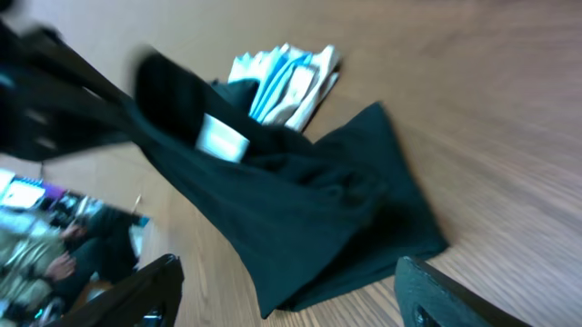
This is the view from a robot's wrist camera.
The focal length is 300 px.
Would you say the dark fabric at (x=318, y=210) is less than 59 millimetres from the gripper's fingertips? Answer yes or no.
no
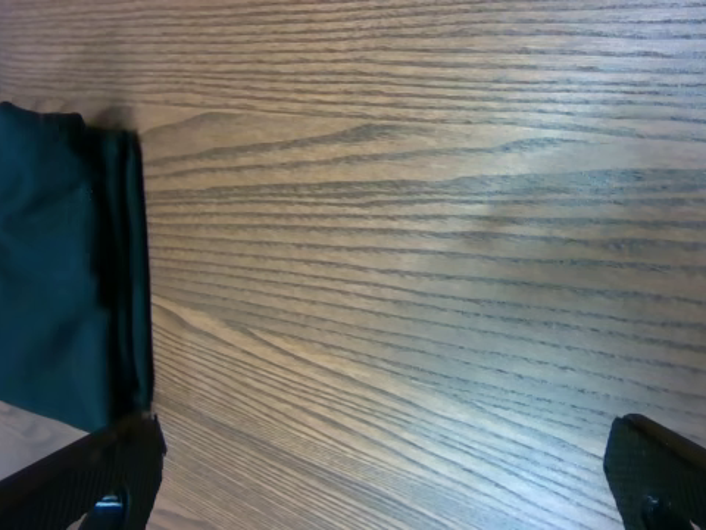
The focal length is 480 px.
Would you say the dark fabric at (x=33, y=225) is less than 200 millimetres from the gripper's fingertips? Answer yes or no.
no
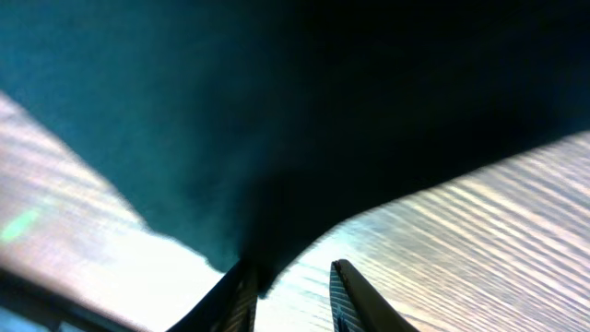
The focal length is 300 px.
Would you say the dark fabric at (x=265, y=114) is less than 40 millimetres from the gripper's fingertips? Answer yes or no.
no
